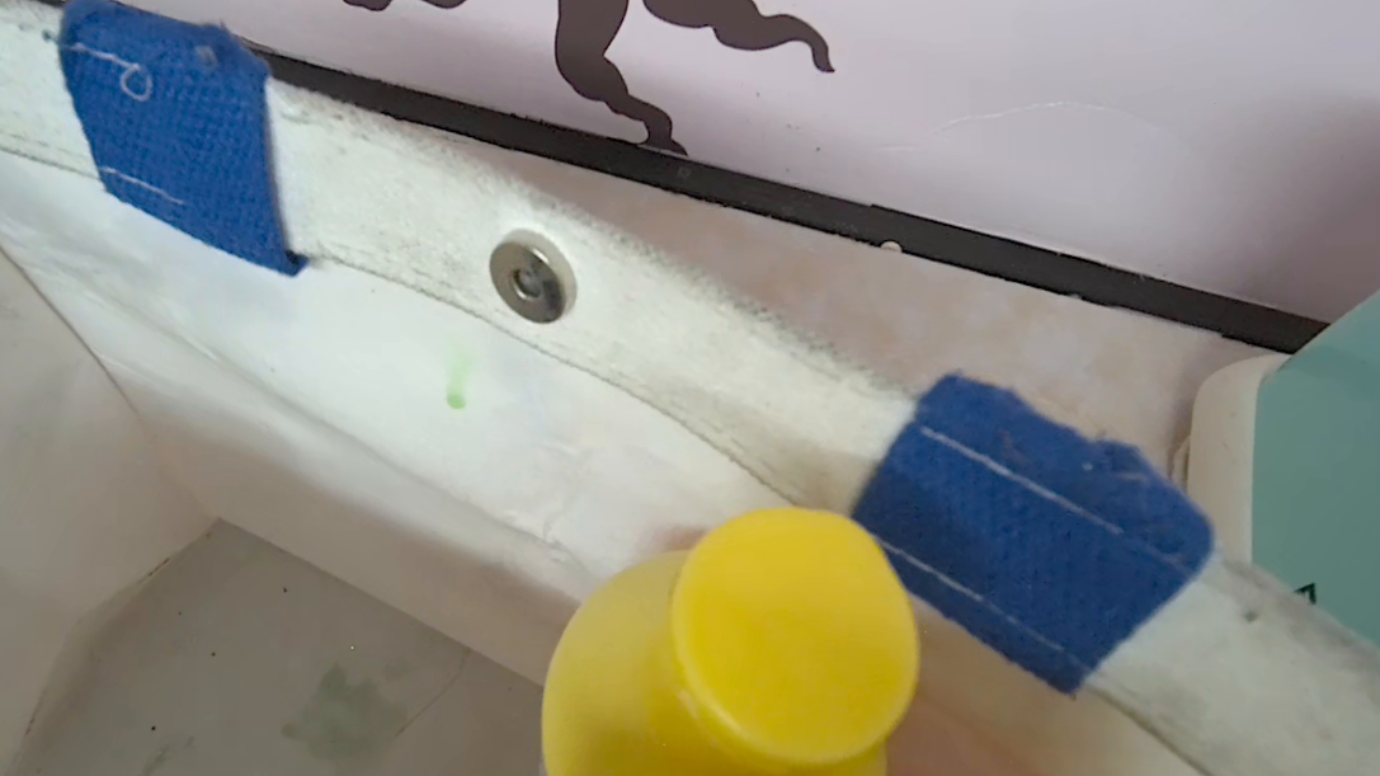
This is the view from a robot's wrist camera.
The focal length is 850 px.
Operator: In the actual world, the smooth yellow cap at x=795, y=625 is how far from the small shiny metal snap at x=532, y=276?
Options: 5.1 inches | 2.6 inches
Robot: 2.6 inches
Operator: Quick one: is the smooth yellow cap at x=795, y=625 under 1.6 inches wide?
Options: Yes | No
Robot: Yes
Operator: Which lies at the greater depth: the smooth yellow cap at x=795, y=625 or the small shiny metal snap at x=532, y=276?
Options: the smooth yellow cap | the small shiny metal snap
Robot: the small shiny metal snap
